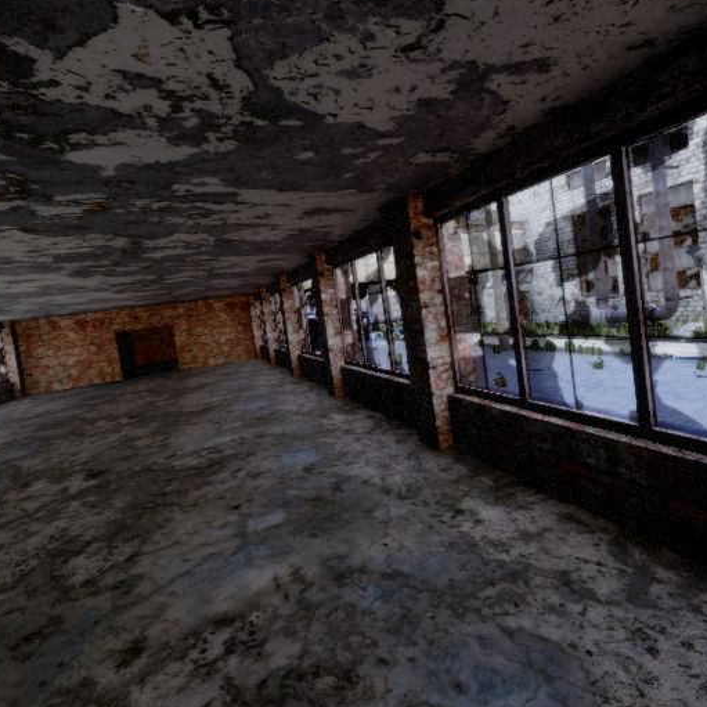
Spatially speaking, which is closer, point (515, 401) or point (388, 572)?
point (388, 572)

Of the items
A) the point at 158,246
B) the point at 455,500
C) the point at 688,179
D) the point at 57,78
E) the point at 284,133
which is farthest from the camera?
the point at 688,179

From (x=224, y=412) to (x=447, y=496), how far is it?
6.78 m

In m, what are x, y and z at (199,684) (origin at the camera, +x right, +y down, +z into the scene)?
(-0.83, 1.81, 2.64)

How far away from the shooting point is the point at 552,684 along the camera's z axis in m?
2.22

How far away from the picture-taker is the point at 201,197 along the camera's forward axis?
4338 millimetres

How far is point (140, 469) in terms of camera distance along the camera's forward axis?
22.4ft

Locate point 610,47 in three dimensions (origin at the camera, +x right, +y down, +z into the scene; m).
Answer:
(1.45, -1.73, 2.29)

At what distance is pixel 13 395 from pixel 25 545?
1791cm

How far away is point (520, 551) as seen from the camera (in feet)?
10.8

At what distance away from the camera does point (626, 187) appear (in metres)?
2.90

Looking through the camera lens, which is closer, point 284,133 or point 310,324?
point 284,133

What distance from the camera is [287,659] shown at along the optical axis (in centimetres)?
270

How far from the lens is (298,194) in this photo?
464cm

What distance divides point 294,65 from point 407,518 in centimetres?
358

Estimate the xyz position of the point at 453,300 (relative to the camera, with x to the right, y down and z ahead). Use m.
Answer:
(1.28, -0.68, 5.52)

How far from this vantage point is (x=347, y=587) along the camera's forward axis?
3.25 m

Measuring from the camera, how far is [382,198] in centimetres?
526

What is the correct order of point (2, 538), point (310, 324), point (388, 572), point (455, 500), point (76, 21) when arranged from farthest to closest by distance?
point (310, 324) → point (2, 538) → point (455, 500) → point (388, 572) → point (76, 21)

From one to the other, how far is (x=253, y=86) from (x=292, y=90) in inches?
8.6

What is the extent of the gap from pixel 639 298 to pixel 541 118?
1561 mm

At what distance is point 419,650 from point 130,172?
381cm
